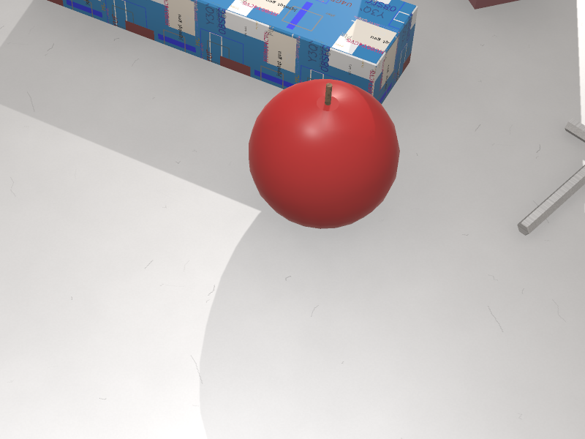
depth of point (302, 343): 0.474 metres
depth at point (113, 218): 0.514 metres
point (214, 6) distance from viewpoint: 0.554 metres
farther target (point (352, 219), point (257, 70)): Point (257, 70)
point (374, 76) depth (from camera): 0.536 metres
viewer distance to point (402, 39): 0.556 metres
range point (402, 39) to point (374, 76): 0.032 metres
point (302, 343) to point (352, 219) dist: 0.058 metres
